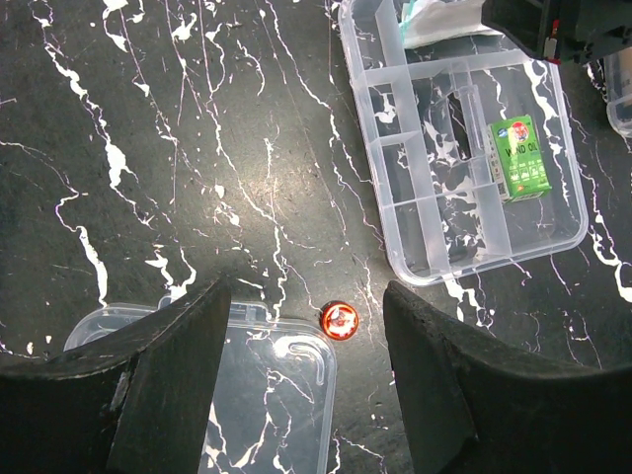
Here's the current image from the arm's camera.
In the left-right direction, the green packet at (x=516, y=163) is displaced from the claw by 5.9 inches to the right.
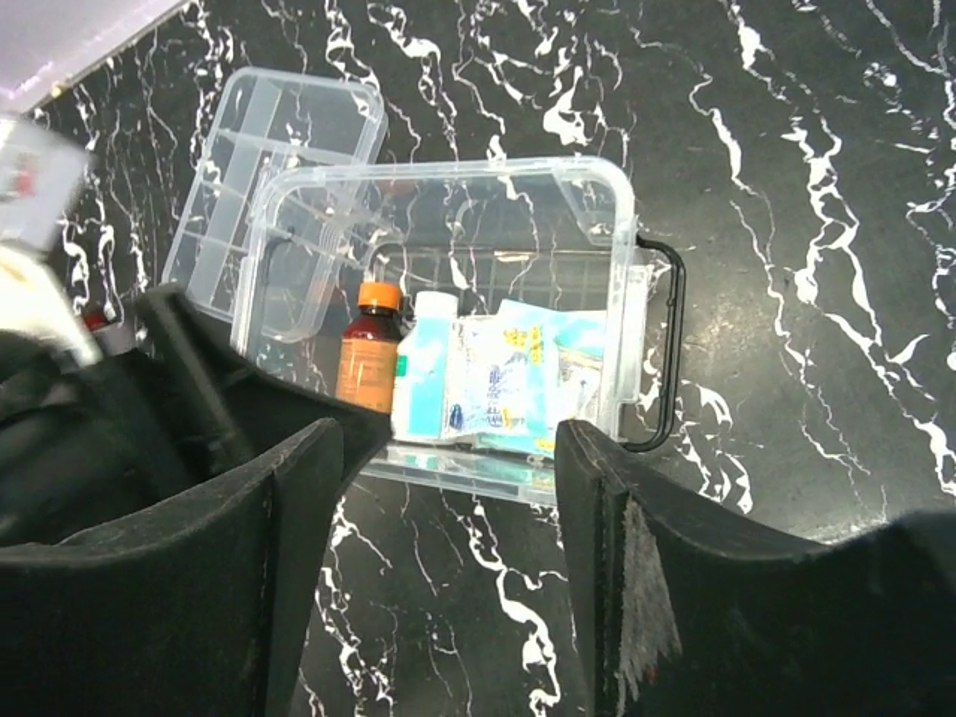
In the left-right direction, the dark handle at (x=678, y=275) is displaced from the claw by 5.5 inches to the right.
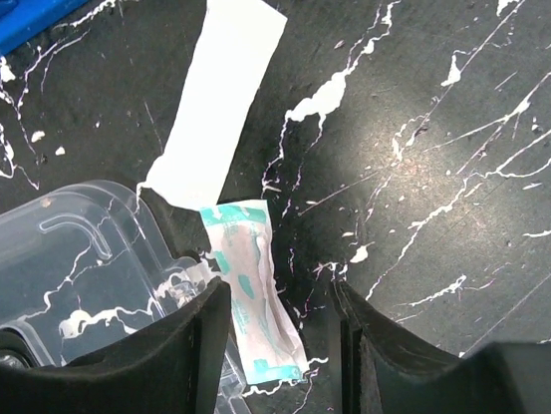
In the left-right direction, the white packet at (x=239, y=226) is displaced from the claw by 0.7 inches to the left.
